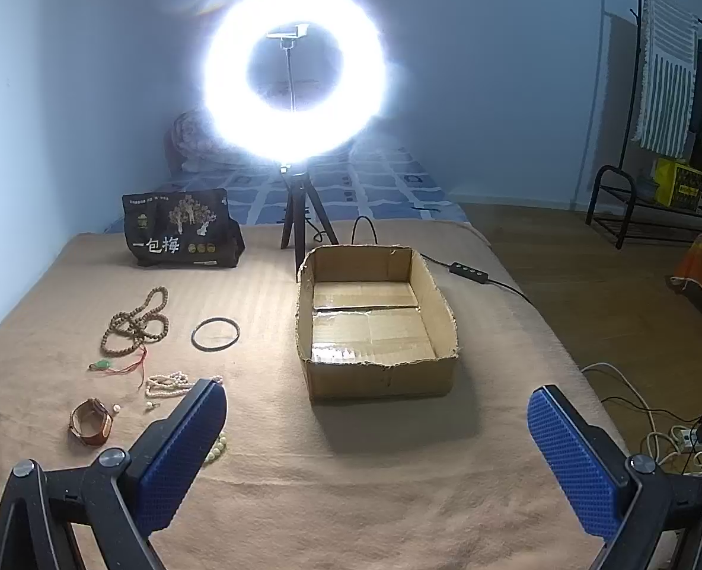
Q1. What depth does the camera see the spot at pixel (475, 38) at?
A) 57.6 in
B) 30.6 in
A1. A) 57.6 in

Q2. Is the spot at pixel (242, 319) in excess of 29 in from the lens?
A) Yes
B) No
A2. B) No

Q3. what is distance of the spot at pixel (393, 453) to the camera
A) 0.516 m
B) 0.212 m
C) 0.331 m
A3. C) 0.331 m

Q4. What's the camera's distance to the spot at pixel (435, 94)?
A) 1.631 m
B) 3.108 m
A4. A) 1.631 m

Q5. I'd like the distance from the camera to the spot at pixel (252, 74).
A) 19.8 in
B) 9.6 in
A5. A) 19.8 in

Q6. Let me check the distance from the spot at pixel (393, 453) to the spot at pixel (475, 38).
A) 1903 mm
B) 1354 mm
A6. A) 1903 mm

